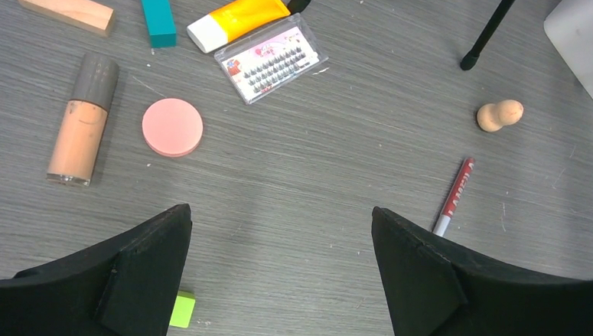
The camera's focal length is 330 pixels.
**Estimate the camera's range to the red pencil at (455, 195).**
About 418 millimeters from the camera.

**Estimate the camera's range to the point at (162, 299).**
About 113 millimeters from the camera.

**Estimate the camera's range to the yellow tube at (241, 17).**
About 351 millimeters from the camera.

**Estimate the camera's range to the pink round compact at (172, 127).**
About 307 millimeters from the camera.

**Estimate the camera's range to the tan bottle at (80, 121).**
About 270 millimeters from the camera.

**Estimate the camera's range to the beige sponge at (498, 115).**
About 435 millimeters from the camera.

